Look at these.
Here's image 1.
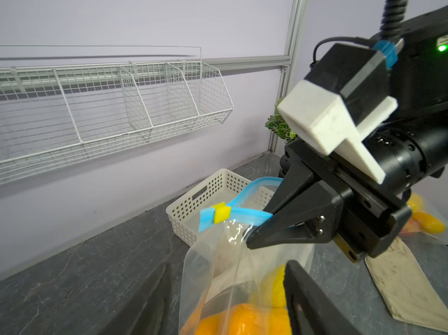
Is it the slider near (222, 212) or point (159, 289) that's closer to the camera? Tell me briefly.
The closer one is point (159, 289).
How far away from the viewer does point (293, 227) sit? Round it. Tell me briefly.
Maybe 6 inches.
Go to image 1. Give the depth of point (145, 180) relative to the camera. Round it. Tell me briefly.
The depth is 24 inches.
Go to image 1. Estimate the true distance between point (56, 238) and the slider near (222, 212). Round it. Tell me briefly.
I'd say 23 inches.
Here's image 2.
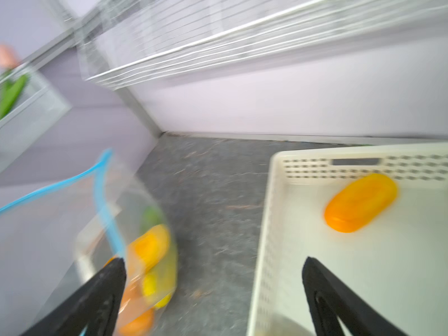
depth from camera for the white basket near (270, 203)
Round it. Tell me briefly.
It's 13 inches away.
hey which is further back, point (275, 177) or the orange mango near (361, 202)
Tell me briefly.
Probably point (275, 177).
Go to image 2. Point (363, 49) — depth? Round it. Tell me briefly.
12 inches, roughly.
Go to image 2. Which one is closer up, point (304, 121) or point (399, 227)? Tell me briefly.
Point (399, 227) is in front.
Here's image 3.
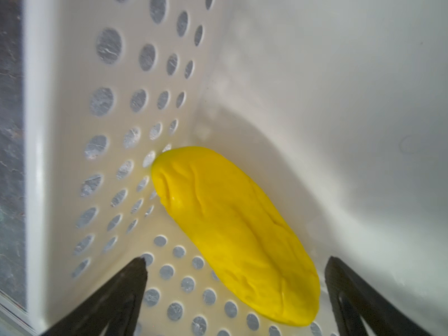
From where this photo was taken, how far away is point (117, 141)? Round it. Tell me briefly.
I'd say 3 inches.
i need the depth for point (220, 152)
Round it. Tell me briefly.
It's 5 inches away.
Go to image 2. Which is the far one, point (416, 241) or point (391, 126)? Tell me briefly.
It's point (391, 126).
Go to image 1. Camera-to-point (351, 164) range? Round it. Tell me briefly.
6 inches from the camera.
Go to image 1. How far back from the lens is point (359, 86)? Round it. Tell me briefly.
I'd estimate 4 inches.
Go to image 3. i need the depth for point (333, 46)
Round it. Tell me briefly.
4 inches or so.
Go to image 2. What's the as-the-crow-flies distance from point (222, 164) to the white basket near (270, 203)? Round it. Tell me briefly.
roughly 9 inches
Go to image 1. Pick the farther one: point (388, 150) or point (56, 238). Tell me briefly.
The farther one is point (56, 238).
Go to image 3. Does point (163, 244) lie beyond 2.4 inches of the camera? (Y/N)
Y
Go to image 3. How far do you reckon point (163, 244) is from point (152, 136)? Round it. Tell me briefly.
About 3 inches, straight-line.
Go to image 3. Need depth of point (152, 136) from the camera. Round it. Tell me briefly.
Estimated at 4 inches.
